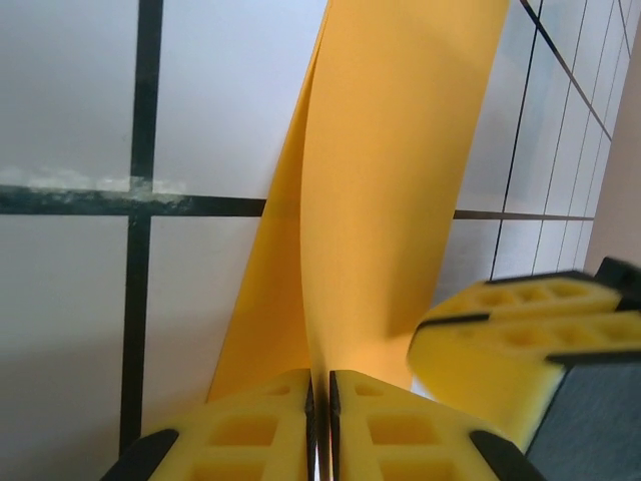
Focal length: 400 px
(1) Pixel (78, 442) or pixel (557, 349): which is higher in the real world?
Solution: pixel (557, 349)
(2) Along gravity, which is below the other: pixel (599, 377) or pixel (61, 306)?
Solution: pixel (61, 306)
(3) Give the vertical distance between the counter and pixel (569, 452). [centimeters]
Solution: around 6.0 cm
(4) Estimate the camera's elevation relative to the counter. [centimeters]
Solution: around 6.7 cm
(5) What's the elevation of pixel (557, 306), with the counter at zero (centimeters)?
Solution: around 4.7 cm
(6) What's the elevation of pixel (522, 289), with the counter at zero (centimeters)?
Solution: around 3.5 cm
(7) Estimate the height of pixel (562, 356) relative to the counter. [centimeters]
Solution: around 5.5 cm
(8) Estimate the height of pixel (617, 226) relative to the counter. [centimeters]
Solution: around 2.1 cm
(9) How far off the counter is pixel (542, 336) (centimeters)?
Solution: around 4.8 cm
